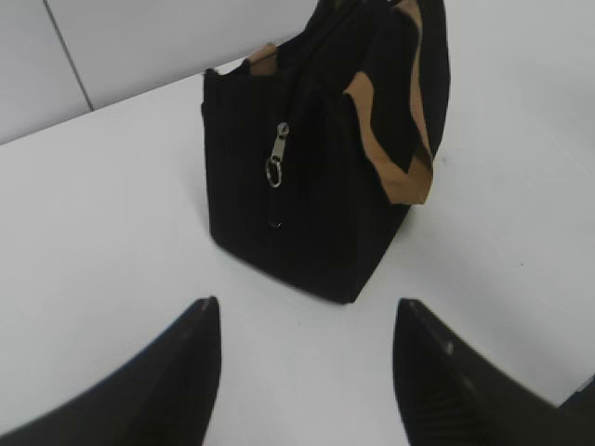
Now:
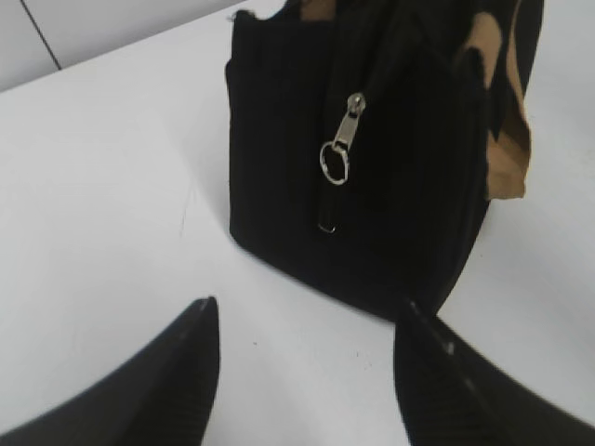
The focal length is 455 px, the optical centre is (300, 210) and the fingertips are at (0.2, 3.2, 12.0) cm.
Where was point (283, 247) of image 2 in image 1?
[246, 241]
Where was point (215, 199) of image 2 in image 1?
[201, 210]
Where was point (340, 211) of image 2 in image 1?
[283, 210]
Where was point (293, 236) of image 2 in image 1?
[252, 231]
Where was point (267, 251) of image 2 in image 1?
[236, 246]
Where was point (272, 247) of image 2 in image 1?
[239, 242]
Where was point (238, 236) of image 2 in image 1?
[216, 236]
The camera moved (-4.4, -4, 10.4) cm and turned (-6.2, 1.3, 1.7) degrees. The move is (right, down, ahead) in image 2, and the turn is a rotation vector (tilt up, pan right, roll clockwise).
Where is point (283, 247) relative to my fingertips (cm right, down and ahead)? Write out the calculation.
Same point in image 1: (246, 241)
Lens distortion: small
With the camera's turn undone = (246, 241) rotated by (6.2, -1.3, -1.7) degrees = (236, 193)
Parallax in y = 193 - 247 = -54 px
Pixels from centre = 193 - 210 = -17 px
Depth = (focal length * move down - pixels from centre * move ahead) / parallax = (455 * (-4) - (-17) * 10.4) / (-54) = (-1820 - (-176.8)) / (-54) = -1643.2 / (-54) = 30.4 cm
Right of the camera = (x - centre x) * depth / focal length = (283 - 300) * 30.4 / 455 = -1.1 cm
Down from the camera = (y - centre y) * depth / focal length = (247 - 210) * 30.4 / 455 = 2.5 cm
From the fingertips = (right, down, depth) - fingertips = (-1.1, 2.5, 30.4) - (0.2, 3.2, 12.0) = (-1.3, -0.7, 18.4) cm
Between the fingers? no
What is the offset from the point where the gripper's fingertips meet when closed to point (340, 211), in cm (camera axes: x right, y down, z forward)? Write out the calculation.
Same point in image 1: (283, 210)
Lens distortion: small
With the camera's turn undone = (283, 210) rotated by (6.2, -1.3, -1.7) degrees = (272, 161)
Parallax in x = 272 - 340 = -68 px
Pixels from centre = 272 - 300 = -28 px
Depth = (focal length * move right - pixels from centre * move ahead) / parallax = (455 * (-4.4) - (-28) * 10.4) / (-68) = (-2002 - (-291.2)) / (-68) = -1710.8 / (-68) = 25.2 cm
Right of the camera = (x - centre x) * depth / focal length = (340 - 300) * 25.2 / 455 = 2.2 cm
Down from the camera = (y - centre y) * depth / focal length = (211 - 210) * 25.2 / 455 = 0.1 cm
From the fingertips = (right, down, depth) - fingertips = (2.2, 0.1, 25.2) - (0.2, 3.2, 12.0) = (2.0, -3.1, 13.2) cm
Between the fingers? no
